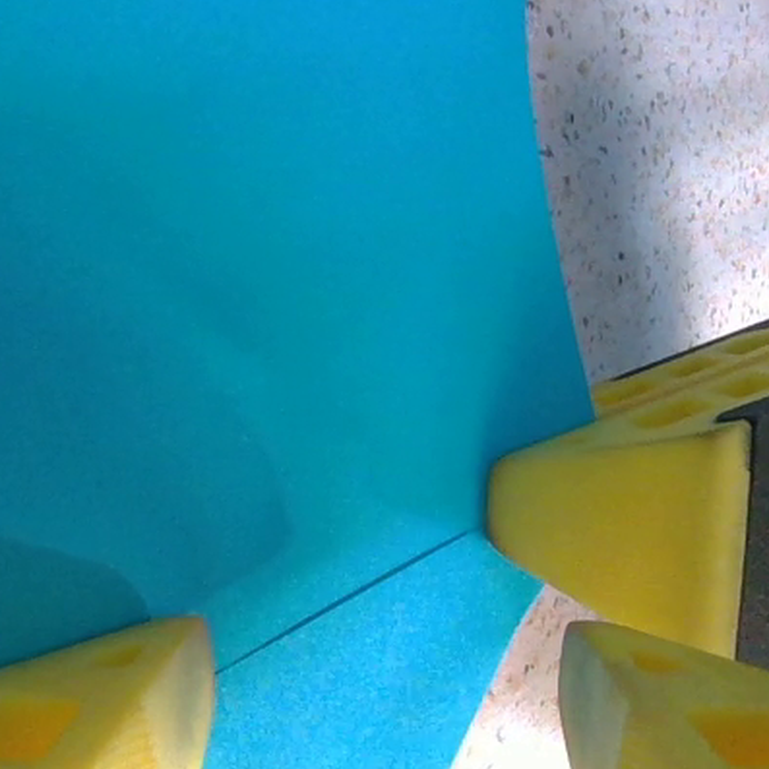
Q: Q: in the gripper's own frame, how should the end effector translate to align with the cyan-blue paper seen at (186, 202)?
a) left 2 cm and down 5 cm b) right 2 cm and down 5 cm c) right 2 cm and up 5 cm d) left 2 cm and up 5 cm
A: d)
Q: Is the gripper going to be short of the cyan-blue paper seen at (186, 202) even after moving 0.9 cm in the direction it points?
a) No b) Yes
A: b)
